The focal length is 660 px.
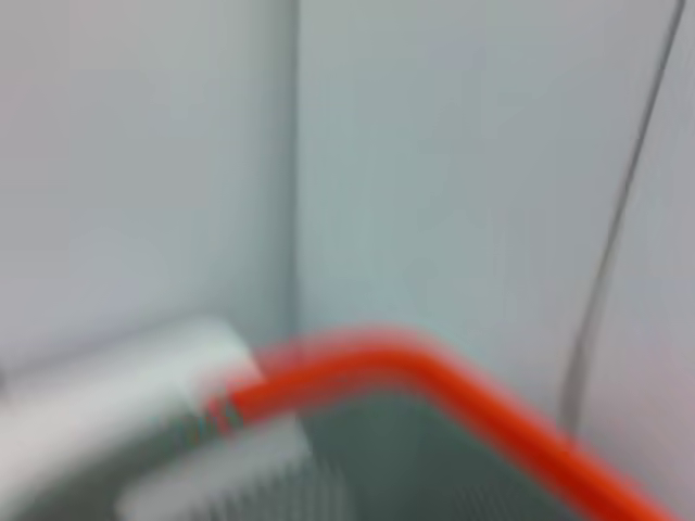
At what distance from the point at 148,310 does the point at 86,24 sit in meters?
0.284

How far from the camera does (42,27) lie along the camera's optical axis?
1.721 feet

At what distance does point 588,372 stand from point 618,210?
0.326ft

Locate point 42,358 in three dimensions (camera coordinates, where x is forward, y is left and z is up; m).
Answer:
(0.639, 0.300, -0.092)

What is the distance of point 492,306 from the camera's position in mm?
449

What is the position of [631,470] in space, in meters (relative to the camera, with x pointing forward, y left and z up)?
(0.369, -0.154, -0.115)

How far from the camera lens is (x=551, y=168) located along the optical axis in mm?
381

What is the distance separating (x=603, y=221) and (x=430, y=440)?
175mm

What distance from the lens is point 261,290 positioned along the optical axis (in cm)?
75.5

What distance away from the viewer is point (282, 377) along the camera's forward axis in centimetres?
40.3

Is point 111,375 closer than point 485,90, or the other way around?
point 485,90

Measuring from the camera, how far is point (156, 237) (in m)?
0.659

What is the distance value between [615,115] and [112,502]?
32.3cm

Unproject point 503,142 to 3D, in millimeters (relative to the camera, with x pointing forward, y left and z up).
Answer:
(411, -93, 75)

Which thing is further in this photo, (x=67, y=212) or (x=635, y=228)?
(x=67, y=212)

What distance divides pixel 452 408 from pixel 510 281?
0.091m

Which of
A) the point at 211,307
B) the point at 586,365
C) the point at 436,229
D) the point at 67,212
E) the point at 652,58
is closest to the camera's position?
the point at 652,58

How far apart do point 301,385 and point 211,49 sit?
1.168 ft

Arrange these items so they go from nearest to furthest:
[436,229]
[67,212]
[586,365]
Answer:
[586,365]
[436,229]
[67,212]

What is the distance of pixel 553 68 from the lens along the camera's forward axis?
0.366 metres

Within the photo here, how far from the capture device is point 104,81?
0.569 meters

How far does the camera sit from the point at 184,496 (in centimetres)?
37.2
